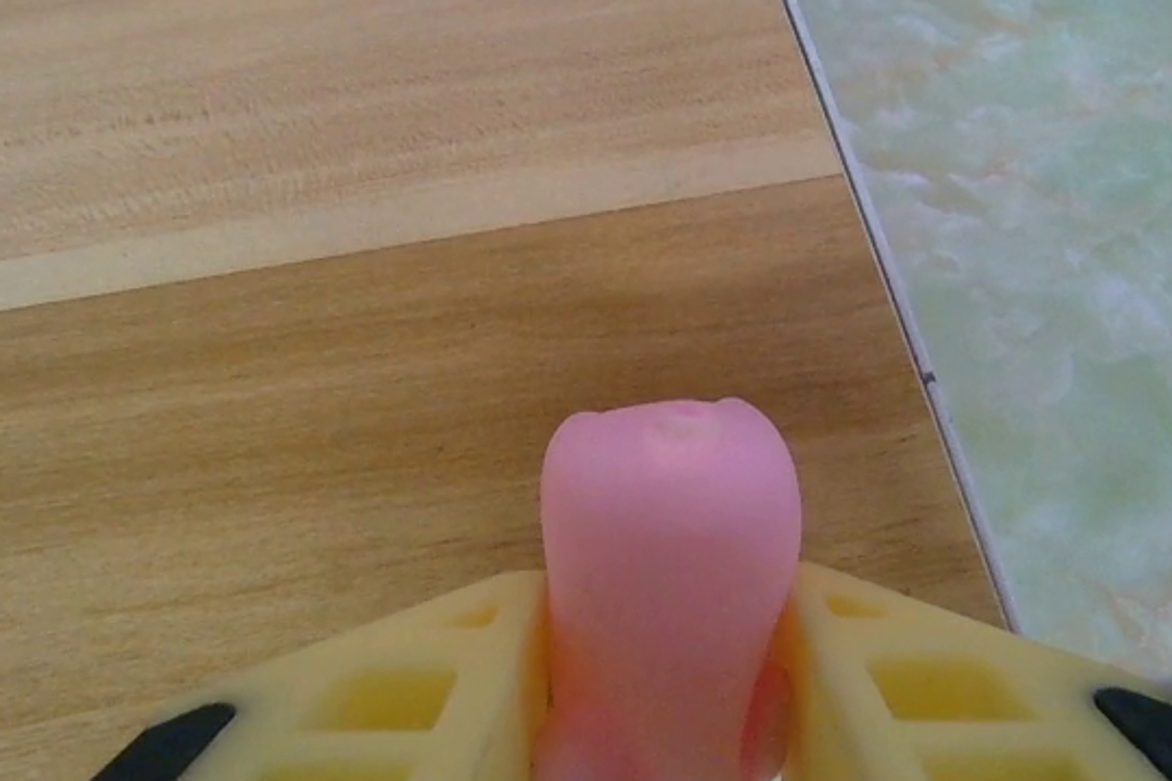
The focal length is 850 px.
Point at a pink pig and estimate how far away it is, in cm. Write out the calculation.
Location: (671, 497)
Endpoints: (547, 595), (786, 601)
Span in pixels = sqrt((786 - 547)**2 + (601 - 595)**2) = 239 px
Real span ~ 2.2 cm
Depth = focal length * real span / span in pixels = 850 * 2.2 / 239 = 7.8 cm
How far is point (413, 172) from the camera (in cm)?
14.2
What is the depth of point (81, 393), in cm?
12.4
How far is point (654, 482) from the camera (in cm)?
7.7
